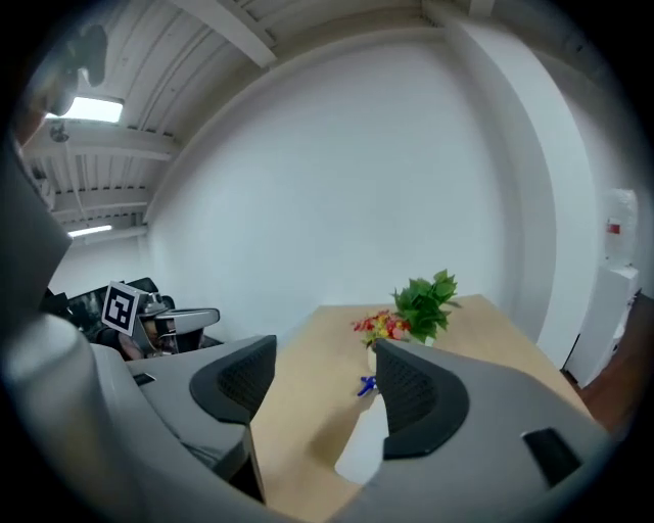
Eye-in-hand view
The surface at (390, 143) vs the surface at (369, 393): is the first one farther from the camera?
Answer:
Yep.
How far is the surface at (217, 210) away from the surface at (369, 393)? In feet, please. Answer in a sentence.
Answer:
The segment joining the surface at (217, 210) and the surface at (369, 393) has a length of 6.7 feet.
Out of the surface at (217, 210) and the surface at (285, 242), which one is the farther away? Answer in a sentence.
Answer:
Between the surface at (217, 210) and the surface at (285, 242), the more distant from the lens is the surface at (217, 210).
